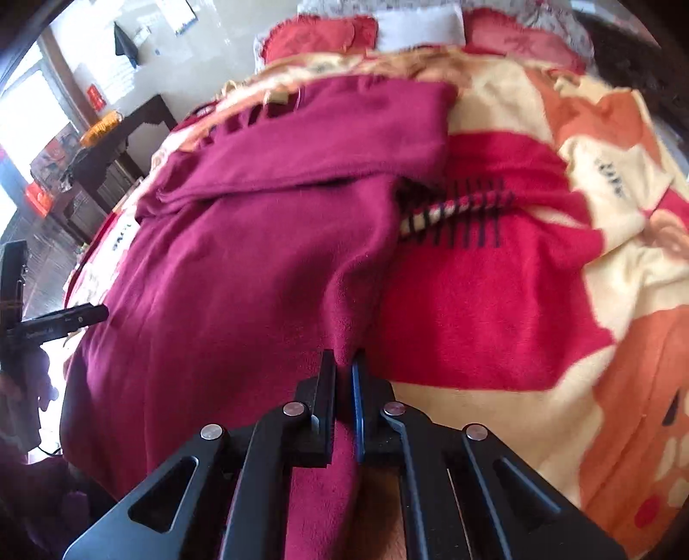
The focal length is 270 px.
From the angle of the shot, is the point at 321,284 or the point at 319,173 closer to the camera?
the point at 321,284

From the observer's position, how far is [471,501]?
4.7 centimetres

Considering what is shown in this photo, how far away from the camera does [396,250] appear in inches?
6.00

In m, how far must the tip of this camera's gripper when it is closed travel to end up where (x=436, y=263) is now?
0.07

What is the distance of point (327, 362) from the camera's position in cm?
10.8

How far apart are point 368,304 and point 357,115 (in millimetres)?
178

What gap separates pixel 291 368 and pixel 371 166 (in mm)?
132

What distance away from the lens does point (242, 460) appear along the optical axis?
0.06 metres

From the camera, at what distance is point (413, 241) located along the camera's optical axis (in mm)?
152

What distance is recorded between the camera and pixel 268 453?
57 millimetres

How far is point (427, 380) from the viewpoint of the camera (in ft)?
0.37

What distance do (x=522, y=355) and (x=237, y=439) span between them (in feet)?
0.39

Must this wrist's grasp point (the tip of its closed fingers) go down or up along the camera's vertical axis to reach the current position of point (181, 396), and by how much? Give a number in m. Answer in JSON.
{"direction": "down", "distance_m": 0.027}

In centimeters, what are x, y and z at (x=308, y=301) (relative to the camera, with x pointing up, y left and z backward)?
(-0.7, 2.0, -14.4)

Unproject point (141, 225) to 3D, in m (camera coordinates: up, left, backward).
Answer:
(0.086, 0.277, -0.276)

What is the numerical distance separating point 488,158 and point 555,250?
0.306 ft

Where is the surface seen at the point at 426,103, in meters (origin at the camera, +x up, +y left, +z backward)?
(0.154, -0.068, -0.173)

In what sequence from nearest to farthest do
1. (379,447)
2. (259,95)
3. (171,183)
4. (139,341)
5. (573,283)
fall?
(379,447) → (573,283) → (139,341) → (171,183) → (259,95)

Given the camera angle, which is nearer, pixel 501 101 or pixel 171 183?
pixel 501 101

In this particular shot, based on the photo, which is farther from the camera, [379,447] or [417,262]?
[417,262]

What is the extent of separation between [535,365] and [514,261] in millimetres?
58

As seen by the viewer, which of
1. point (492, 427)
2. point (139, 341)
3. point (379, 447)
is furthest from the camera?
point (139, 341)

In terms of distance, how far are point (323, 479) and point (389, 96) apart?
289 millimetres

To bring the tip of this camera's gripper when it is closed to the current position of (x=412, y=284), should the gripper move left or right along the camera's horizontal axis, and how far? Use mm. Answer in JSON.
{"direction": "right", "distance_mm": 35}

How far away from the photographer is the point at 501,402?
0.09 meters

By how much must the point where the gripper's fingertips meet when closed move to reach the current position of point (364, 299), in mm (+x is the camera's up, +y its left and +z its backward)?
(31, -8, 0)

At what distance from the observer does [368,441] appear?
6.7 cm
